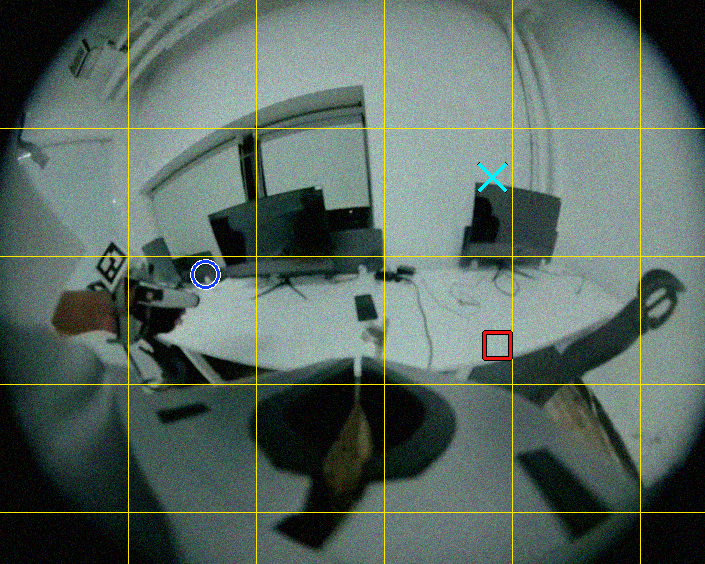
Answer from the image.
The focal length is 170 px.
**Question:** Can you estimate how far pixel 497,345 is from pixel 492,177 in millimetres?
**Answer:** 943 mm

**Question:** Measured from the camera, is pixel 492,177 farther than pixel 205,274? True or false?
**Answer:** false

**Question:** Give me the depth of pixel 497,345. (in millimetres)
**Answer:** 396 mm

